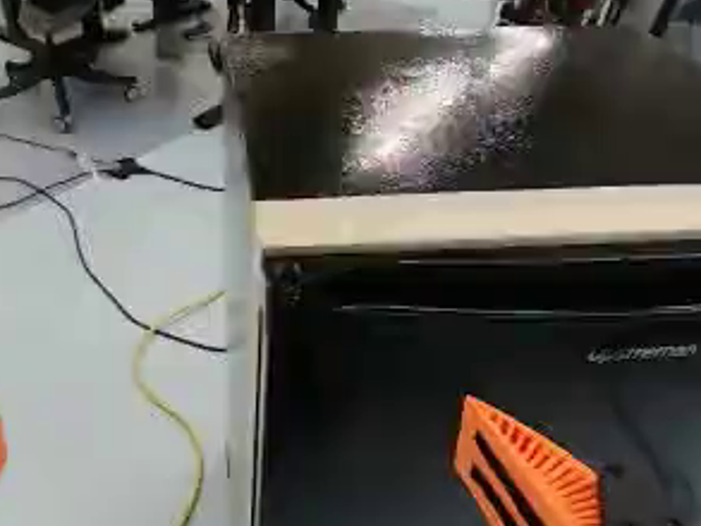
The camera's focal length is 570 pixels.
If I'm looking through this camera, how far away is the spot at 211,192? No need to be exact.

182cm

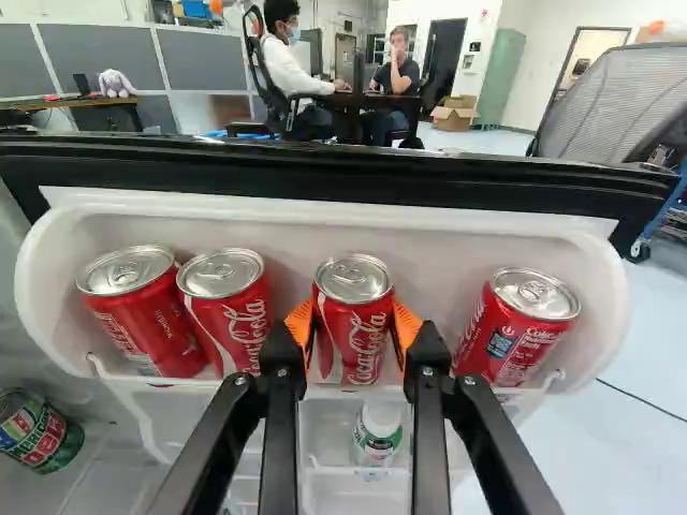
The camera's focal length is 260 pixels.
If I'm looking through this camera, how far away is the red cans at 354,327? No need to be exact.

16cm

